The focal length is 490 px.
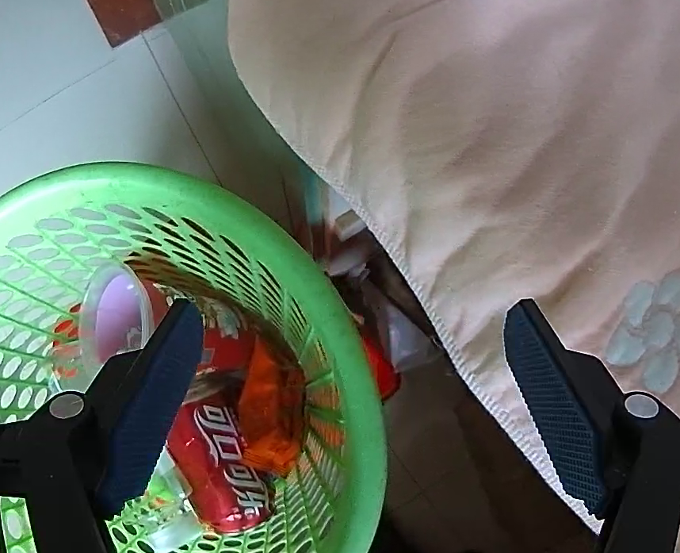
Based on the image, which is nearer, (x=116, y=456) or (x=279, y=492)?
(x=116, y=456)

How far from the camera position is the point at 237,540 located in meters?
0.321

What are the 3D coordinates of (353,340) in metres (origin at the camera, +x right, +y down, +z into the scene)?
(0.006, 0.028, 0.214)

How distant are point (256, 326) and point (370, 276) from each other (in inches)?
21.32

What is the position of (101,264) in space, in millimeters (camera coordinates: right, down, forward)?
(-160, -2, 303)

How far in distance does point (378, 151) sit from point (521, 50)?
0.072 metres

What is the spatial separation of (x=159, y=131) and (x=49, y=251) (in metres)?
0.805

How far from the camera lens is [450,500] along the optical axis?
84.3 centimetres

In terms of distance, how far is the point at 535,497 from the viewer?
739 mm

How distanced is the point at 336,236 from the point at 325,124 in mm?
389

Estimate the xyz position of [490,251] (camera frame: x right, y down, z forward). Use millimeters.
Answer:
(53, -8, 166)

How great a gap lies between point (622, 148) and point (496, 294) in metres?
0.076

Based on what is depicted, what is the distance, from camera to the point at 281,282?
23.3 centimetres

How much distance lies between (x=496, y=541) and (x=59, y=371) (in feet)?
2.724

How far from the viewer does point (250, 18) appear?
210 millimetres

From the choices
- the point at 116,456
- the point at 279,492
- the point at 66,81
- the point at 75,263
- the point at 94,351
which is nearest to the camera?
the point at 116,456

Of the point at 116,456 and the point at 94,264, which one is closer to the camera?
the point at 116,456

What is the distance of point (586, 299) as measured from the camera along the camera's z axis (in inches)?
6.05

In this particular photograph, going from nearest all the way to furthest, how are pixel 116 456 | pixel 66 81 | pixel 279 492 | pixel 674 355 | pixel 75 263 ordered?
pixel 116 456
pixel 674 355
pixel 75 263
pixel 279 492
pixel 66 81

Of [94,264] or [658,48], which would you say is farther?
[94,264]

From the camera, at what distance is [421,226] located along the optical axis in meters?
0.188

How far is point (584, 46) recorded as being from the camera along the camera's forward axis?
171mm

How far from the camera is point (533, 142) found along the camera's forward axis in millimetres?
163
